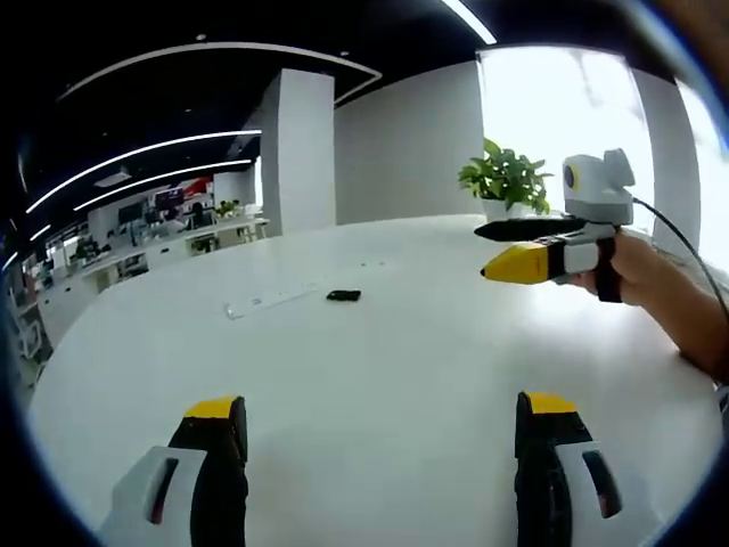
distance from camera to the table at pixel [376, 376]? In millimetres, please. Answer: 177
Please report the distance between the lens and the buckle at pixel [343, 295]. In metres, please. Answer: 0.309
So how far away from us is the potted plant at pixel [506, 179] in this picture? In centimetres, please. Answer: 68.7
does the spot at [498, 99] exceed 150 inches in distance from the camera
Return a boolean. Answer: false
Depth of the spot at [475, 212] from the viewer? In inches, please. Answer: 83.2
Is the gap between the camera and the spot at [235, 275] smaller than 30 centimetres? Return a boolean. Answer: false
